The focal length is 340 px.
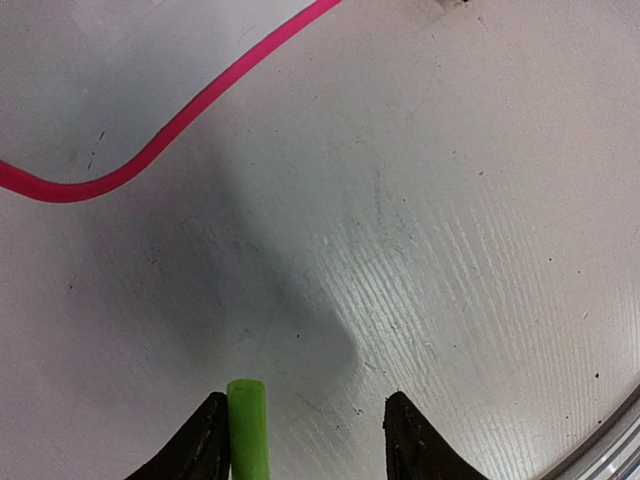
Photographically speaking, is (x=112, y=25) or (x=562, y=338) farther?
(x=562, y=338)

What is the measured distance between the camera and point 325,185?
0.112 metres

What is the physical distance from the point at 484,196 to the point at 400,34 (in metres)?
0.069

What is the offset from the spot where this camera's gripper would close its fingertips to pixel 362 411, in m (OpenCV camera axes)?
(0.019, 0.016, 0.024)

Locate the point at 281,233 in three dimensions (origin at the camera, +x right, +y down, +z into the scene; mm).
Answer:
(-10, 0, 111)

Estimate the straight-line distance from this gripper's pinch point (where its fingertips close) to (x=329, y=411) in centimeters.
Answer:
2.8

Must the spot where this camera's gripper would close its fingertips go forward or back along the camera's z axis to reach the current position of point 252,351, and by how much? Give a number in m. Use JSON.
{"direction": "forward", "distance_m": 0.019}

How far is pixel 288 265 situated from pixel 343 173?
0.117 ft

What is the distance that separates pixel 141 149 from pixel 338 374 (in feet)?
0.346

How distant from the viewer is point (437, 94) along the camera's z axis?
11.3cm

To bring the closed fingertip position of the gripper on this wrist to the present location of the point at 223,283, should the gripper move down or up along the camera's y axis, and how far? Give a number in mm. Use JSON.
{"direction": "up", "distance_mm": 35}

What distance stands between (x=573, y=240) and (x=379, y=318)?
98mm

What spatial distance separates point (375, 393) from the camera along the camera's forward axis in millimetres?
117

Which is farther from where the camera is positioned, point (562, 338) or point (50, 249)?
point (562, 338)

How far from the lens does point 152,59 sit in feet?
0.340

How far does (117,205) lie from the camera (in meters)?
0.106

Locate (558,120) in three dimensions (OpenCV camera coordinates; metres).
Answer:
(0.111, -0.051, 0.119)

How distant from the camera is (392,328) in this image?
0.382ft

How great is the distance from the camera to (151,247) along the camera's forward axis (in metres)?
0.108

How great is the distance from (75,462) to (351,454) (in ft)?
0.424

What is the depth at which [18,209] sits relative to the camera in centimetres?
10.1

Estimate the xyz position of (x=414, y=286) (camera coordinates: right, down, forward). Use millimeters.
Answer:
(37, 19, 116)

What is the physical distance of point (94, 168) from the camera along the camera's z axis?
104 mm

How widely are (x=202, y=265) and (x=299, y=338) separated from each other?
1.63 inches
